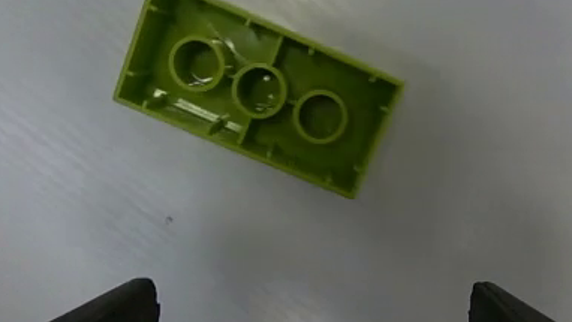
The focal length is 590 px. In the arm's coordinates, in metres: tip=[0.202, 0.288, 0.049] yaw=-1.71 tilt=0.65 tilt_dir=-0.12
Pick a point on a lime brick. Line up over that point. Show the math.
Lime brick: at (258, 104)
Where the gripper would land: (316, 260)
Error right in the picture ≈ -0.013 m
Error up in the picture ≈ 0.047 m
Picture right, in the arm's axes = (cos(yaw), sin(yaw)) = (cos(-1.71), sin(-1.71)) = (-0.139, -0.990)
Picture up, in the arm's axes = (-sin(yaw), cos(yaw)) = (0.990, -0.139)
Move = error right × picture right + error up × picture up = -0.013 × (-0.139, -0.990) + 0.047 × (0.990, -0.139) = (0.048, 0.006) m
New position = tip + move = (0.202, 0.288) + (0.048, 0.006) = (0.250, 0.294) m
Length of the move = √(0.048² + 0.006²) = 0.048 m
Lined up already (within 0.02 m)? 0.048 ≥ 0.02, so no
